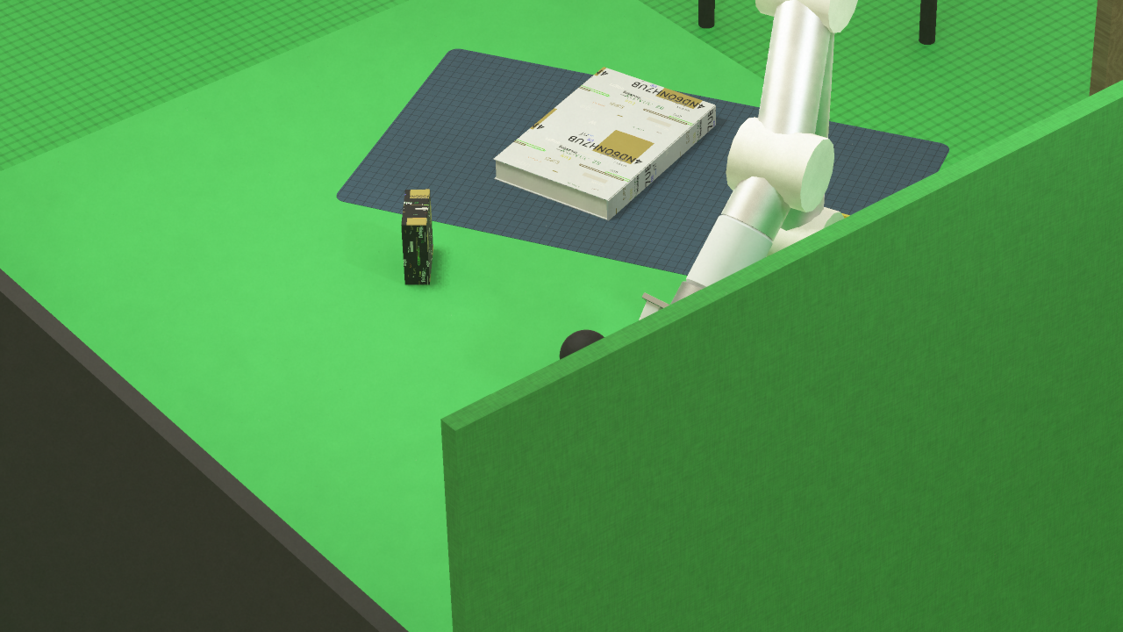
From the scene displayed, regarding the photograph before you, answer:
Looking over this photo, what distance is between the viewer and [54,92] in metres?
5.558

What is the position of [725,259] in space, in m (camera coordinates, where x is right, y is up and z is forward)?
(0.158, 0.055, 3.186)

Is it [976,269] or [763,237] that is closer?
[976,269]

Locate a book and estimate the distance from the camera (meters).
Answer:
[604,143], 3.834 meters

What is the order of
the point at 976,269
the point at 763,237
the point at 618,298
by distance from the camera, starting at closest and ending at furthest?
the point at 976,269 < the point at 763,237 < the point at 618,298

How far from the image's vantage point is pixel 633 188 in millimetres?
3783

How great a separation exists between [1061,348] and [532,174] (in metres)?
0.851

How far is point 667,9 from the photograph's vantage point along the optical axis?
5.727 meters

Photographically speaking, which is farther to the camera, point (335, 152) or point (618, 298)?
point (335, 152)

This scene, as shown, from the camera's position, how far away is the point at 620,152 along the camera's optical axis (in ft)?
12.529

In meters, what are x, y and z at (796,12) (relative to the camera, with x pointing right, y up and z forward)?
(0.230, 0.297, 3.222)

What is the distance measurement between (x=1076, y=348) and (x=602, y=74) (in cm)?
96.7

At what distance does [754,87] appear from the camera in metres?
3.976

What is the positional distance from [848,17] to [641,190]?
23.36 inches

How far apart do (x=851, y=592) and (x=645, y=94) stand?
0.976 metres

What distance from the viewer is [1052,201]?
301.7cm

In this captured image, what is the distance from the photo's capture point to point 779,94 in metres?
3.208

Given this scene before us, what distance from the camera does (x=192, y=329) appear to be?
11.851ft
